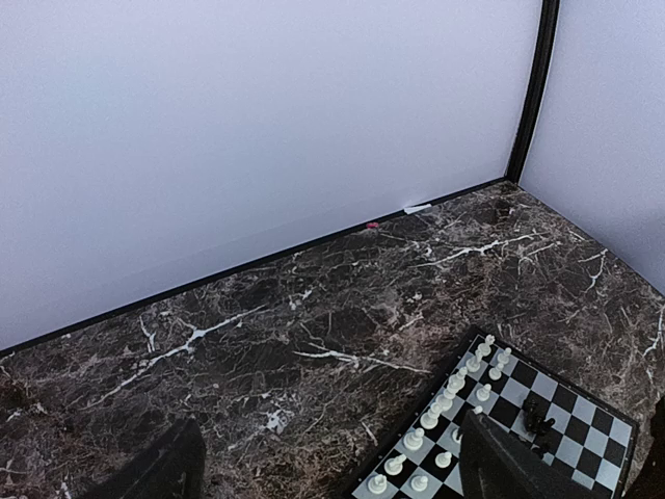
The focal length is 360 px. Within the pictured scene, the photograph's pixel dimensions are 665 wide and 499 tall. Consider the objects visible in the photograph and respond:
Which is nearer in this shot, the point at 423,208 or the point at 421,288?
the point at 421,288

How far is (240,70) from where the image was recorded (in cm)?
39.7

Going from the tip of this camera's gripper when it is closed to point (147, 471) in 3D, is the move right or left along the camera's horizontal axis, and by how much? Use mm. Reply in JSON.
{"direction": "left", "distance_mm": 41}

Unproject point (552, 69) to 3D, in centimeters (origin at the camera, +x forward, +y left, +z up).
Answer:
(62.7, -52.4, 41.5)

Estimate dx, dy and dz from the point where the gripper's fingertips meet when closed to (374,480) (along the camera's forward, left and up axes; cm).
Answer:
(19.4, -4.6, -16.2)

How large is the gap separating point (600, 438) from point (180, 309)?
1.902ft

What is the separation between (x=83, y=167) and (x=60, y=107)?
0.270 ft

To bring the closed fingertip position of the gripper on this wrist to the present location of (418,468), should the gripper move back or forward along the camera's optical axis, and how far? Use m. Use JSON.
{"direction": "forward", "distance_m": 0.207}

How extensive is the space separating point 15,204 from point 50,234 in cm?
6.6

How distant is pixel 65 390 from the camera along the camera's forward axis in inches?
14.24

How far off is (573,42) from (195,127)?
0.776m

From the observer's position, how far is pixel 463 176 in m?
0.744

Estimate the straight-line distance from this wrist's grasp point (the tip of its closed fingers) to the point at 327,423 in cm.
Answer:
29.6

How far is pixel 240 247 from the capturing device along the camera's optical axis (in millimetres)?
558

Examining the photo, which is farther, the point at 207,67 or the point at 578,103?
the point at 578,103

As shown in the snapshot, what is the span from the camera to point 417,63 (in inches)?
20.13

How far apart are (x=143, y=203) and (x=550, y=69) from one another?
0.861m

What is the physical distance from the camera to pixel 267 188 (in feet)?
1.706

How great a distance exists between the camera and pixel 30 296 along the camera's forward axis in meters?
0.402

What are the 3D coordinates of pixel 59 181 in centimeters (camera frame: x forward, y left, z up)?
(35.1, 32.5, 8.5)

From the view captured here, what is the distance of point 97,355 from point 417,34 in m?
0.670

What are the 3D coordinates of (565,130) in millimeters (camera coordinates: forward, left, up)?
(658, -558, 277)

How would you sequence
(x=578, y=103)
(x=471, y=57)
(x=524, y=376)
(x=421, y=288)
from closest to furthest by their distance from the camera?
(x=524, y=376), (x=421, y=288), (x=471, y=57), (x=578, y=103)

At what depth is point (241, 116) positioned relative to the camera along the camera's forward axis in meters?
0.434

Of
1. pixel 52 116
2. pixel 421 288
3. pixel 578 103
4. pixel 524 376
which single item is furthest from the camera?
pixel 578 103

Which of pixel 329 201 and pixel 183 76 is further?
pixel 329 201

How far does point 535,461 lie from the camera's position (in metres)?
0.060
